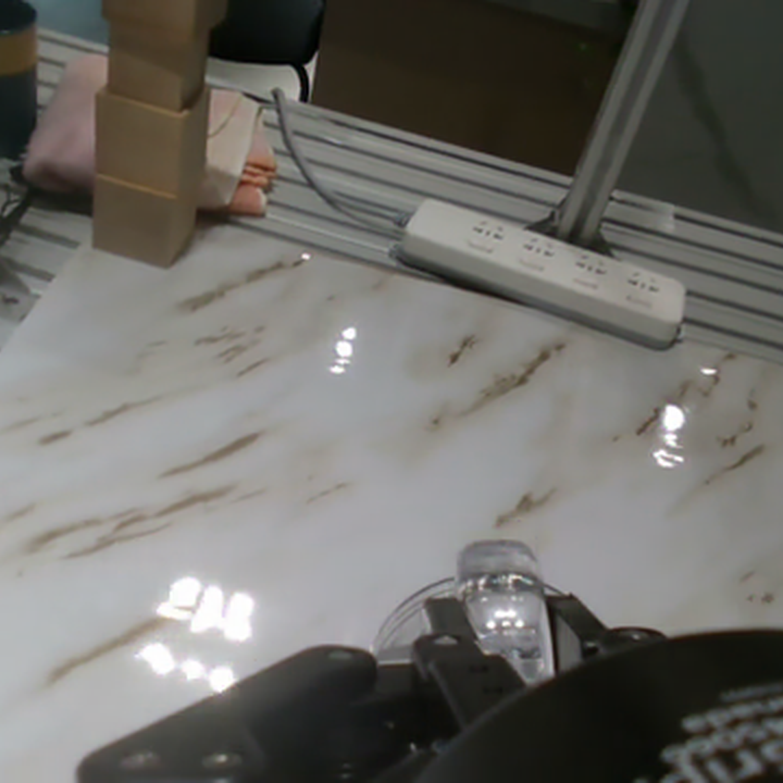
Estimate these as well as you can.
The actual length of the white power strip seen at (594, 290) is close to 22.1 cm.
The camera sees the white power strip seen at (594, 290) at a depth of 75.0 cm.
